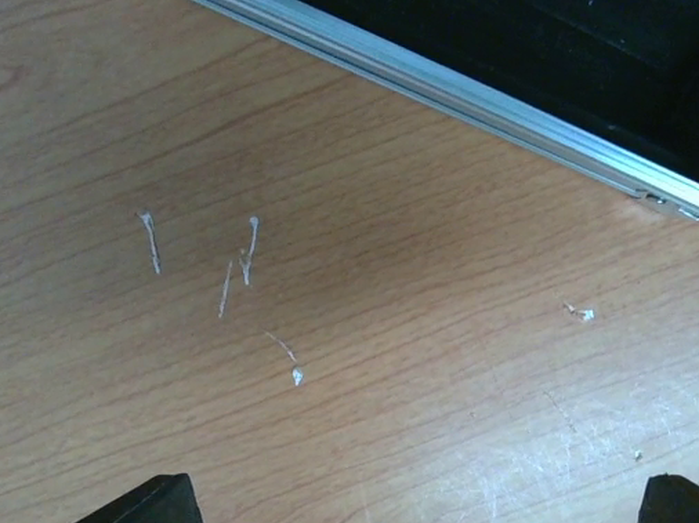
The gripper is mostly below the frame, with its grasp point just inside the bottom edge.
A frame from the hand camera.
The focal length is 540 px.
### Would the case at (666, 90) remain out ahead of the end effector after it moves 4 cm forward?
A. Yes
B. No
A.

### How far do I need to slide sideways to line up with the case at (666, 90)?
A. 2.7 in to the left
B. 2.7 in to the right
B.

